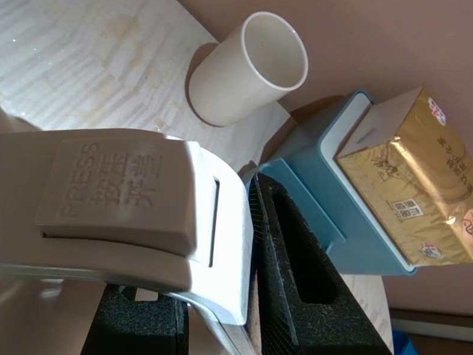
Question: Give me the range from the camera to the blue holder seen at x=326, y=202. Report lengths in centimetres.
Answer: 37.2 centimetres

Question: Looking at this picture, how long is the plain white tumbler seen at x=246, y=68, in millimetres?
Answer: 119 millimetres

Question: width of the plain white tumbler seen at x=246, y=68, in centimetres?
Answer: 6.5 centimetres

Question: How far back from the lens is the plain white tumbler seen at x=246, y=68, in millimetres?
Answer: 308 millimetres

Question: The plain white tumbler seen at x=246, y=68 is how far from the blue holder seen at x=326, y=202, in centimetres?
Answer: 15.3 centimetres

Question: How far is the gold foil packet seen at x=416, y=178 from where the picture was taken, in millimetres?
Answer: 310 millimetres

